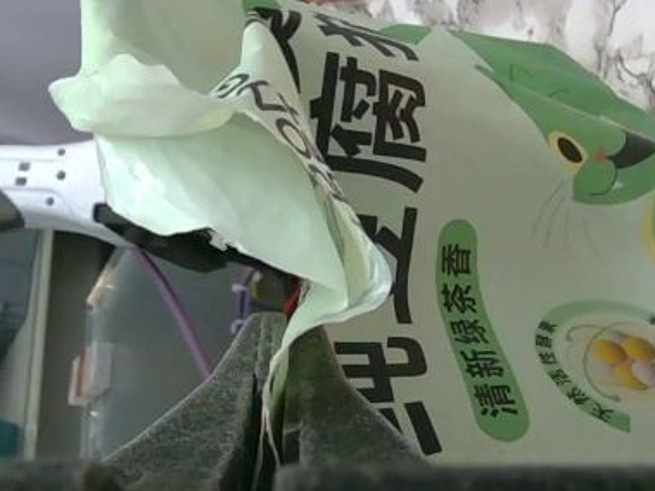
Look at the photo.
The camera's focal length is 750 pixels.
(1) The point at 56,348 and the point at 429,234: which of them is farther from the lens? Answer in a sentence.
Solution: The point at 56,348 is deeper.
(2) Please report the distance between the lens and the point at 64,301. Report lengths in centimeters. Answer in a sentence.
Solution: I'd estimate 249 centimetres.
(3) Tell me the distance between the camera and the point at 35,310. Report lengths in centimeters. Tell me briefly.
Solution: 237 centimetres from the camera.
